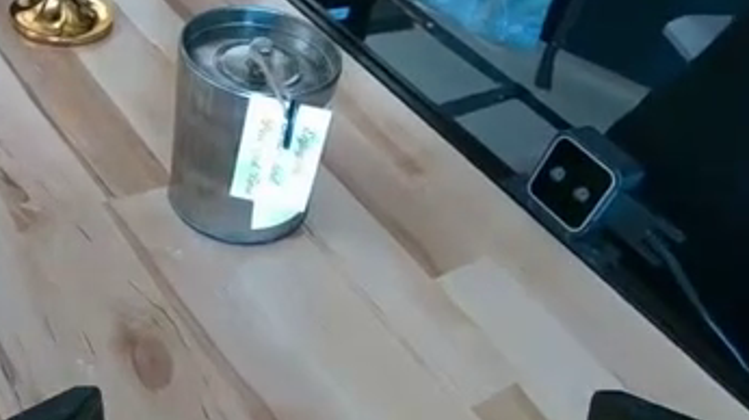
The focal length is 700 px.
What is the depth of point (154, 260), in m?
0.353
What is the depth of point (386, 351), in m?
0.340
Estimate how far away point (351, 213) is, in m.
0.402
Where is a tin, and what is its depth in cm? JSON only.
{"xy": [254, 124], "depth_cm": 30.9}
